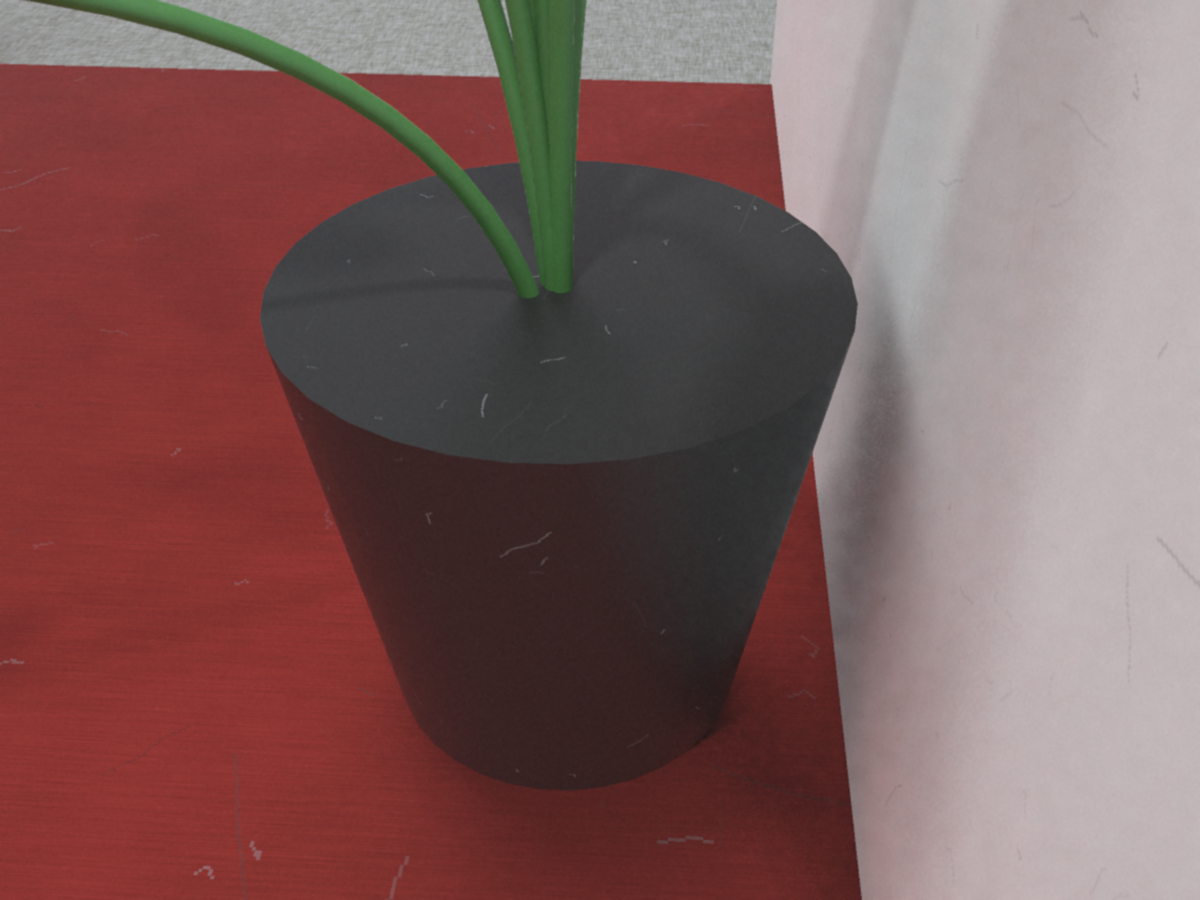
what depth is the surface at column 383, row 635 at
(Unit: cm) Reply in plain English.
As far as I can tell, the surface at column 383, row 635 is 27.9 cm from the camera.
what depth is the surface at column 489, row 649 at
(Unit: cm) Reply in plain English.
As far as I can tell, the surface at column 489, row 649 is 25.0 cm from the camera.
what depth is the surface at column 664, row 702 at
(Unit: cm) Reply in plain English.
As far as I can tell, the surface at column 664, row 702 is 27.0 cm from the camera.
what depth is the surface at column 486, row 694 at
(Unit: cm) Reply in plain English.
As far as I can tell, the surface at column 486, row 694 is 26.2 cm from the camera.
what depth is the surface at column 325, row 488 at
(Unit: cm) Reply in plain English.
As far as I can tell, the surface at column 325, row 488 is 25.2 cm from the camera.
